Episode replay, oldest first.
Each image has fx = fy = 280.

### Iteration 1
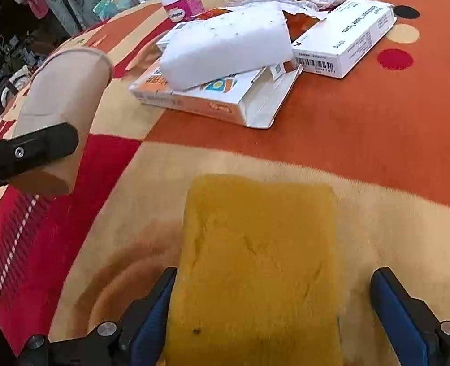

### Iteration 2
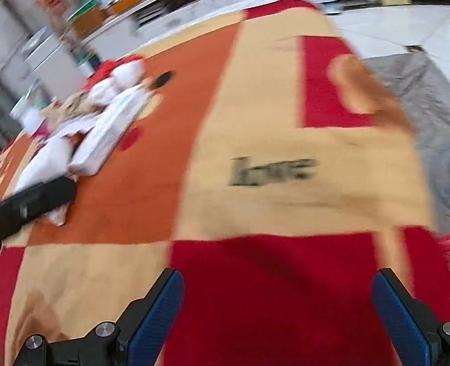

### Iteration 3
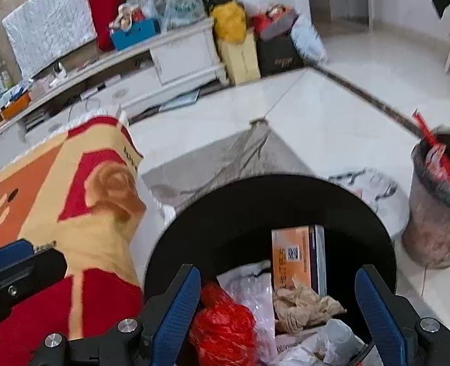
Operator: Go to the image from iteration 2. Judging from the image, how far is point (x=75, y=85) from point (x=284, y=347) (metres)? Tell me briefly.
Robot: Straight line: 0.455 m.
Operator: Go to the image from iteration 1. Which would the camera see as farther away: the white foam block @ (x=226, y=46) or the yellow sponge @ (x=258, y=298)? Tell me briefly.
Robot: The farther one is the white foam block.
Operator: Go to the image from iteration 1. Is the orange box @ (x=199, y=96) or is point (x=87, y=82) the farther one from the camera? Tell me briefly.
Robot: Looks like the orange box @ (x=199, y=96).
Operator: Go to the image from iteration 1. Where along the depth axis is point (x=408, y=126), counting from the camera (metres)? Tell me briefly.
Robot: Roughly 0.134 m from the viewpoint.
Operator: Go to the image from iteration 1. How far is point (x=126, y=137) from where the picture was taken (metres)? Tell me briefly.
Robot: About 0.235 m.
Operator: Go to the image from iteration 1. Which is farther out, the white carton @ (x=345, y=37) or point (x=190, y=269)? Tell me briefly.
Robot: Probably the white carton @ (x=345, y=37).
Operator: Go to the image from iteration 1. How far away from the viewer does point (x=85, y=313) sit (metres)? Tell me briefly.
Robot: Close to 0.154 m.
